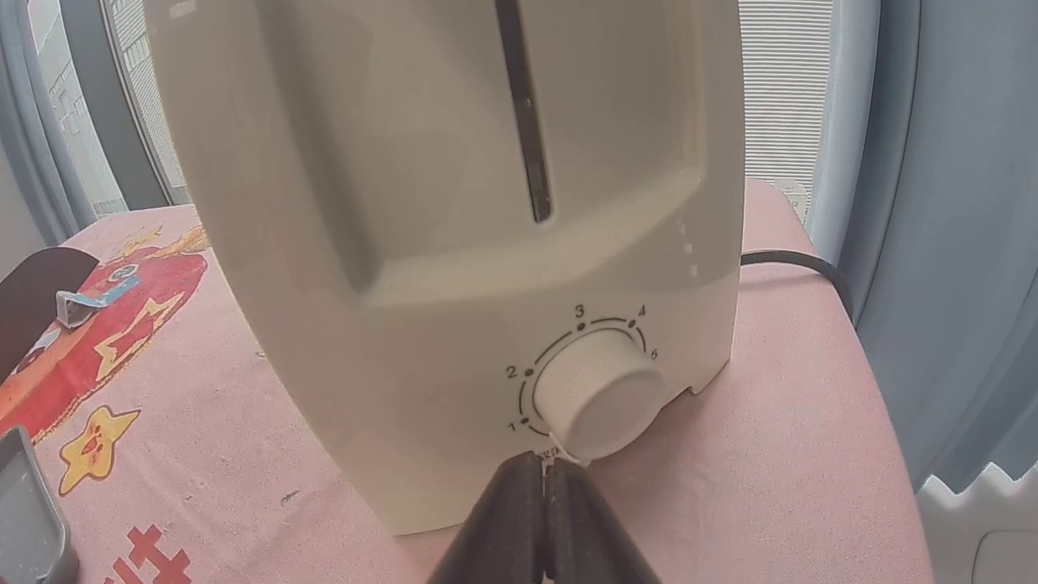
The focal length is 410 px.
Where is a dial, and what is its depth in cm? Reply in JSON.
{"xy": [596, 394], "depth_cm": 8.1}
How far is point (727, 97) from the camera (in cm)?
9.0
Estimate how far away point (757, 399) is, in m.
0.127
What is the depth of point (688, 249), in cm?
10.0
